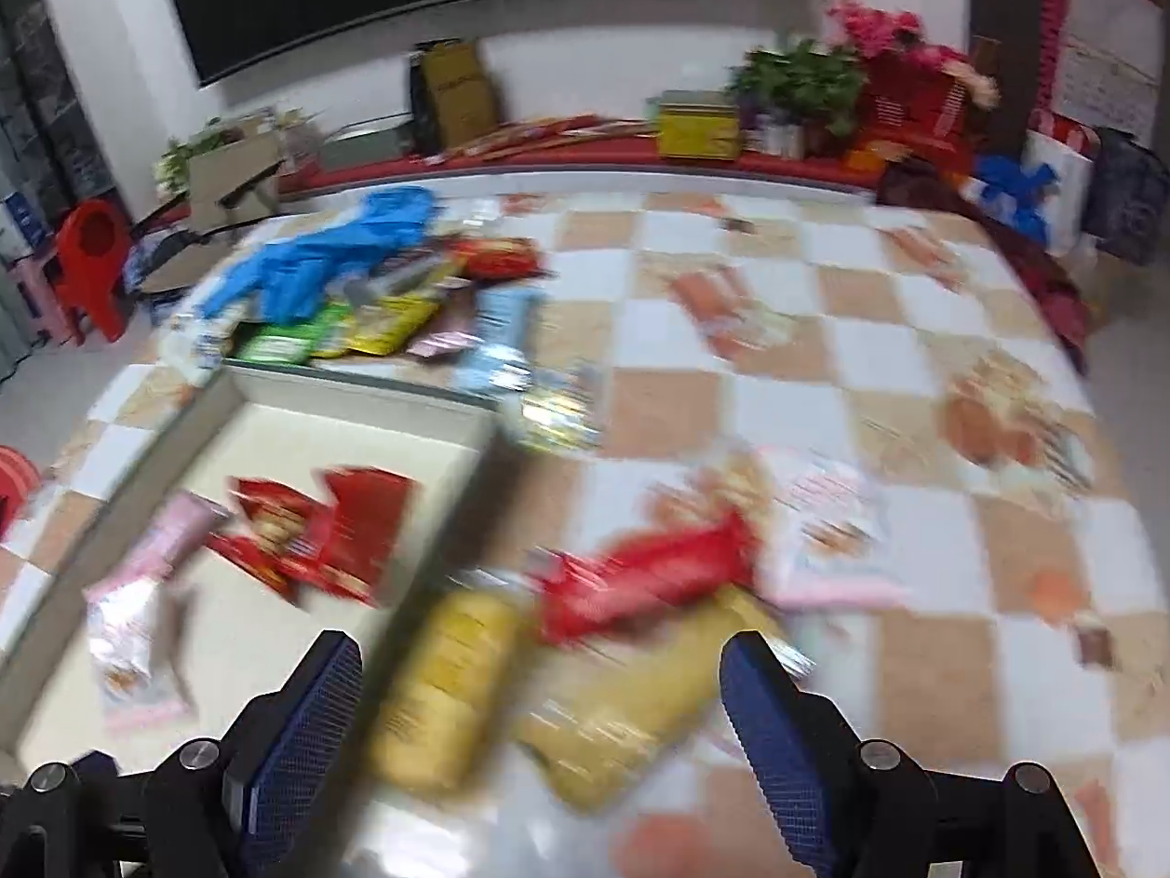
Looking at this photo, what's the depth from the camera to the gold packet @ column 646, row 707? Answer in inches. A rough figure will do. 7 in
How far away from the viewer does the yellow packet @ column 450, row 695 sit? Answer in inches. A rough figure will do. 7 in
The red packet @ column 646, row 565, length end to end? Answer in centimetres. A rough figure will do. 9 cm
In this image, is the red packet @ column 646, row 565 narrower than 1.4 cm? No
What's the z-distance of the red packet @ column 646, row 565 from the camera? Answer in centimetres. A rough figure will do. 21 cm
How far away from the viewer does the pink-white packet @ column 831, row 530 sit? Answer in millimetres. 202 mm
